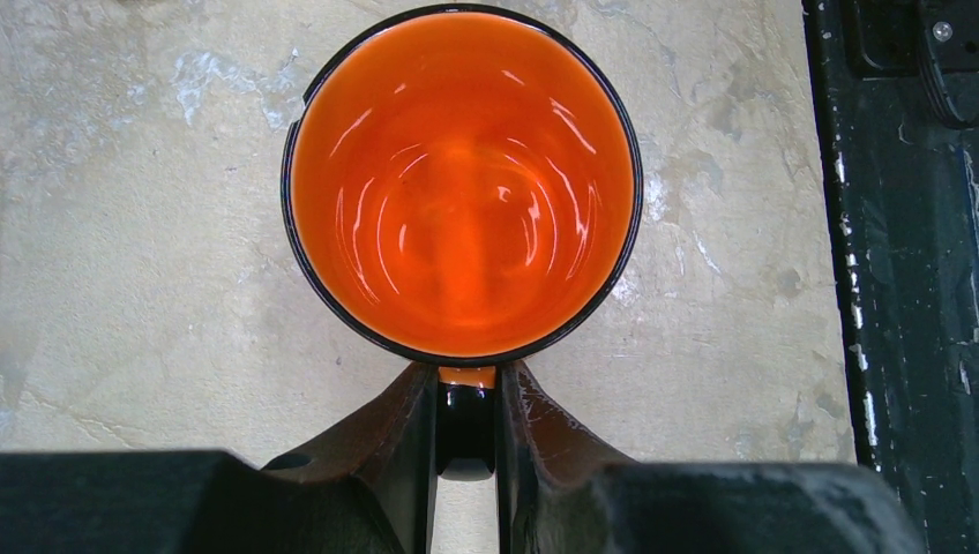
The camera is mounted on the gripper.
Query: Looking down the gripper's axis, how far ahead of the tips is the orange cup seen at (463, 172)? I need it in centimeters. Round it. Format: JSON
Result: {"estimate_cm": 5}
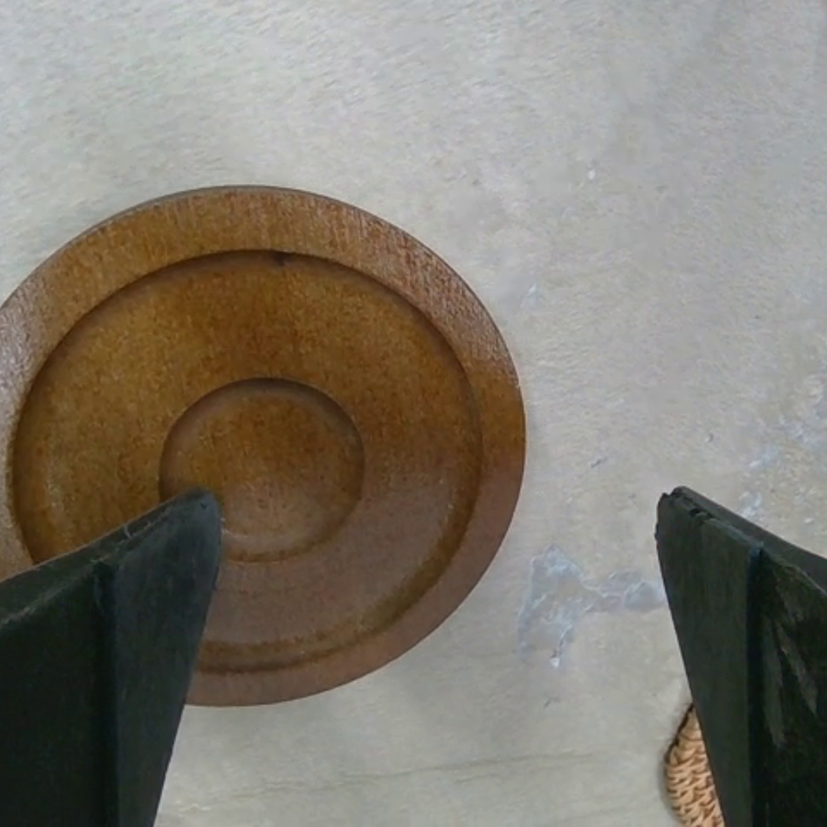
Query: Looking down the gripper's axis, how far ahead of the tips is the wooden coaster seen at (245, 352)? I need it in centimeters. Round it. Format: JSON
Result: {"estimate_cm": 2}
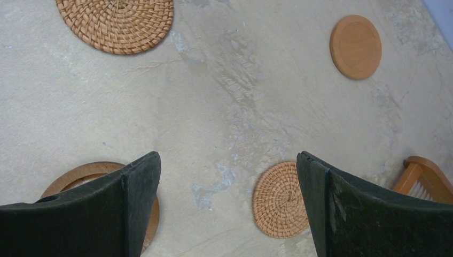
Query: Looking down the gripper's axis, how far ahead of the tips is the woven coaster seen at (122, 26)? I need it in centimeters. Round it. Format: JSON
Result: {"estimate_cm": 15}
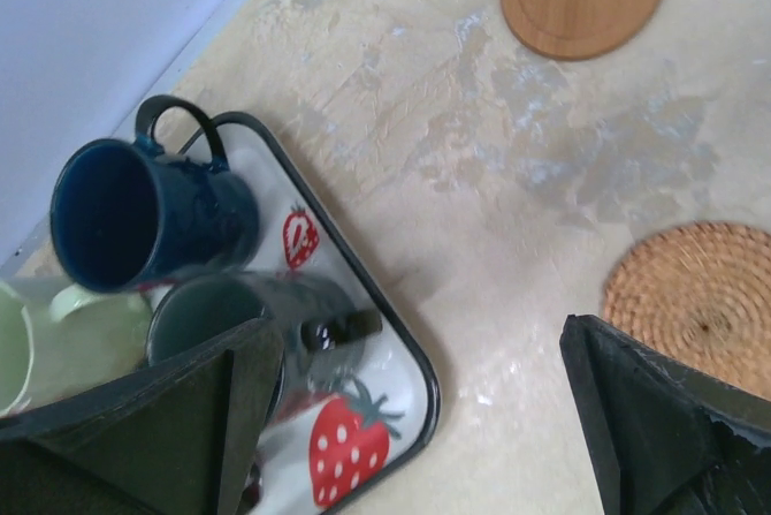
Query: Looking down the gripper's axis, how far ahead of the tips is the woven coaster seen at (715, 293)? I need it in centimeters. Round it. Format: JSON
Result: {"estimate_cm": 7}
